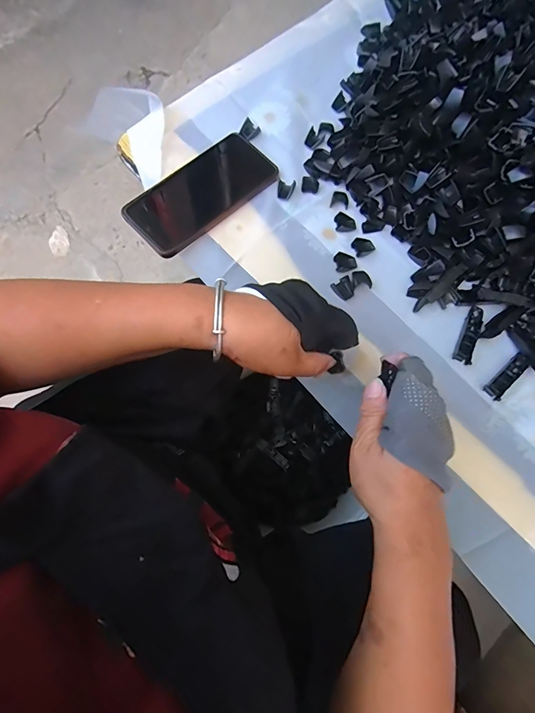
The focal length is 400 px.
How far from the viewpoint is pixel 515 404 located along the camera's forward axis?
0.384m

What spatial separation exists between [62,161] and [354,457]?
1.050 meters

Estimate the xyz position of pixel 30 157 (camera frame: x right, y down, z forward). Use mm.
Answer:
(-591, -497, 1001)

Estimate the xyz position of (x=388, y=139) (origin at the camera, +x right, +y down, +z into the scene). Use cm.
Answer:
(13.2, -23.7, 43.7)

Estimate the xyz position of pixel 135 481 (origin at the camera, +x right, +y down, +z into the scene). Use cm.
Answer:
(-8.6, 8.2, 26.3)

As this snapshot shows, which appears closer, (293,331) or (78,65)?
(293,331)

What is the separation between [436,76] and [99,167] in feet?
2.717

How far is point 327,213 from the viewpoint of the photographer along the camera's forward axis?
44.5 centimetres

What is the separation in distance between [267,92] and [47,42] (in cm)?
99.5

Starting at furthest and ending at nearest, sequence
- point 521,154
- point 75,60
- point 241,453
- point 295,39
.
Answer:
point 75,60, point 241,453, point 295,39, point 521,154

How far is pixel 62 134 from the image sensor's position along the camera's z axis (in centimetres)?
102.0

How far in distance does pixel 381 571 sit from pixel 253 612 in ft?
0.305

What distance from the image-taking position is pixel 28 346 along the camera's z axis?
284 millimetres

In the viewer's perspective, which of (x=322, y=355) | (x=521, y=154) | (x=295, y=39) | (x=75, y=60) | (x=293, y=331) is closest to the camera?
(x=293, y=331)

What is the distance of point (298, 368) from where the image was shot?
320mm

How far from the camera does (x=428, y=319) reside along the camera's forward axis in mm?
410

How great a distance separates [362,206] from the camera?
44.4 centimetres

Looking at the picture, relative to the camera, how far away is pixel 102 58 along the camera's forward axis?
107.6 centimetres

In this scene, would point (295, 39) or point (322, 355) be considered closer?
point (322, 355)

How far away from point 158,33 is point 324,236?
3.562 feet

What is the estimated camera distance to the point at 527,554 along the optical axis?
0.350m

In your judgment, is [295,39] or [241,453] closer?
[295,39]

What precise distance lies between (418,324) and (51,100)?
1.147 meters
